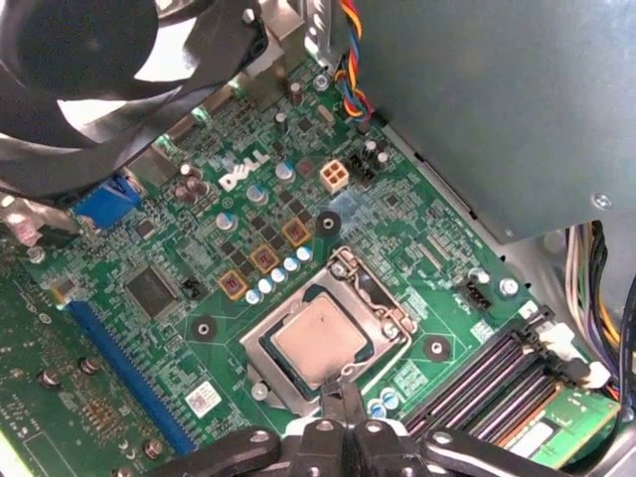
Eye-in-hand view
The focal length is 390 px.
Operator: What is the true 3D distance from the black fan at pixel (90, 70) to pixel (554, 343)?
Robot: ~19.0 cm
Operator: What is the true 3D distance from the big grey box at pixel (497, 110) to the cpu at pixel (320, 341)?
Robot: ~11.4 cm
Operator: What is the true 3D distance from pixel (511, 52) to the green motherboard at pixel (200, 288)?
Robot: ~15.2 cm
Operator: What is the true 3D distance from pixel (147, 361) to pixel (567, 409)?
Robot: ~18.0 cm
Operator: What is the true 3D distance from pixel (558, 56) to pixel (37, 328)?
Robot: ~19.0 cm
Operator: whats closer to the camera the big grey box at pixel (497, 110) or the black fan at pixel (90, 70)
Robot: the black fan
